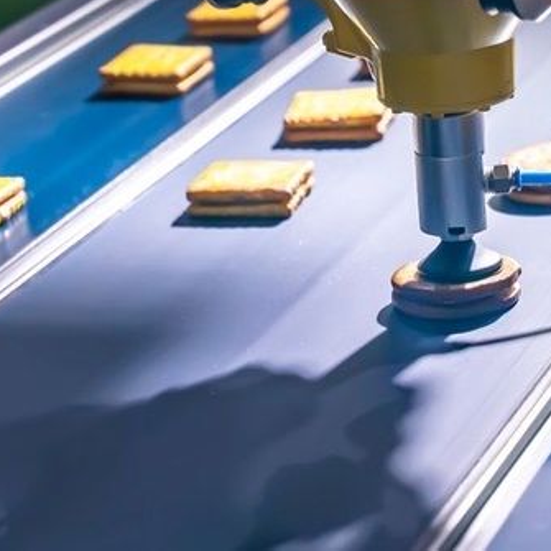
The longest measurement of the round cookie located at x=456, y=293 is around 6 centimetres.
The round cookie located at x=456, y=293 sits 155 centimetres from the camera.
